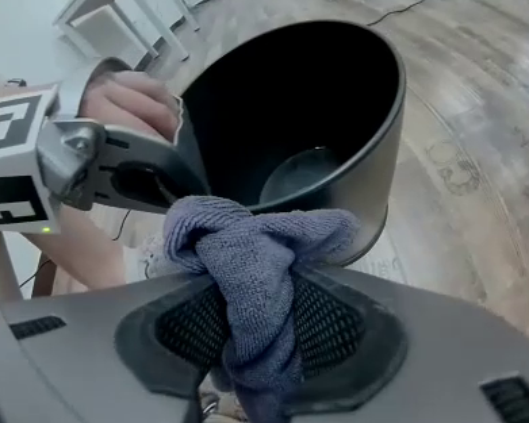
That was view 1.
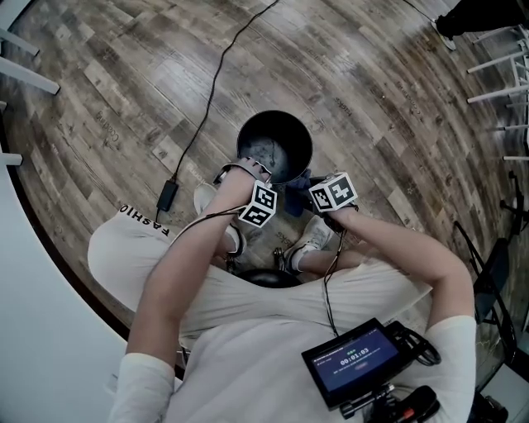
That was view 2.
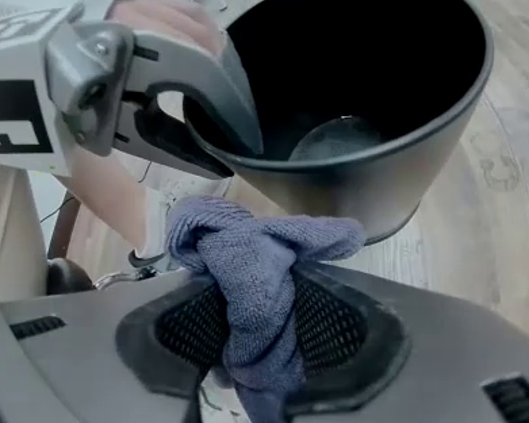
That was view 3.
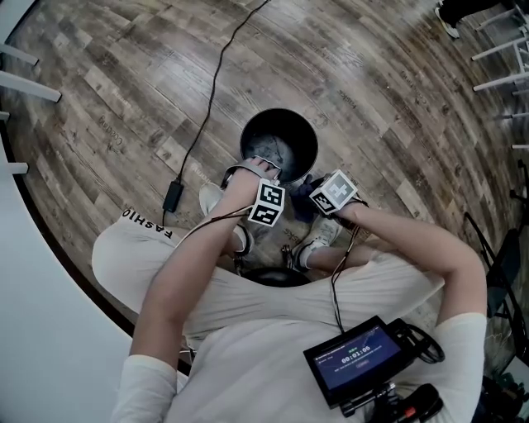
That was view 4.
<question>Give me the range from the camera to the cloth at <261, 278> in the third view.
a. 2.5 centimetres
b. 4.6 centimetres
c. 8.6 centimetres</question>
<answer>c</answer>
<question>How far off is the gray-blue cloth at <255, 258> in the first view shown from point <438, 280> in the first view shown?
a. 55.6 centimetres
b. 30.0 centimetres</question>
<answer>b</answer>
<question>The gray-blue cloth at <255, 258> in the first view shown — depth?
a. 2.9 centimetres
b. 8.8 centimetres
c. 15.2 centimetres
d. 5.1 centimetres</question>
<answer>b</answer>
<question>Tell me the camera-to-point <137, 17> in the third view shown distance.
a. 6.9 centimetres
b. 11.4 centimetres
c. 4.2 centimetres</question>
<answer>a</answer>
